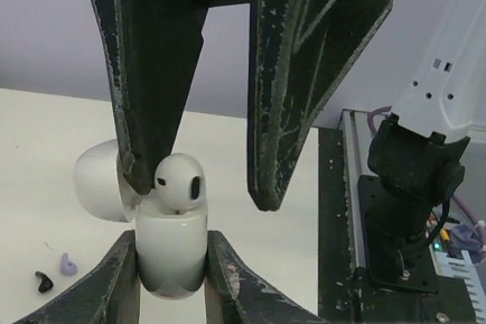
(1) Estimate the distance between the camera and the white earbud at pixel x=178, y=173. Answer in a sentence.
Solution: It's 115 mm away.
(2) I'd like to know the width of the white earbud at pixel x=178, y=173. Tell me briefly.
Solution: 13 mm, roughly.
